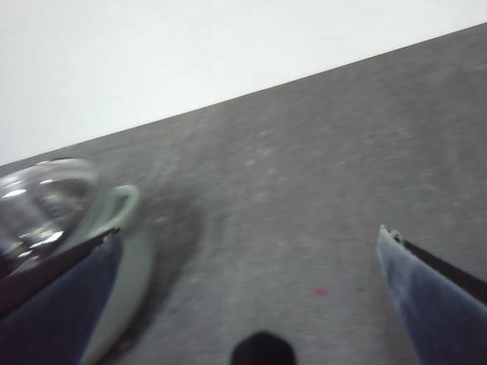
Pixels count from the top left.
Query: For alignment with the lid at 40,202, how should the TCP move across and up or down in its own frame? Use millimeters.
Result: Left: 268 mm; down: 136 mm.
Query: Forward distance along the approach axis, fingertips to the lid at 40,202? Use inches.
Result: 11.7 in.
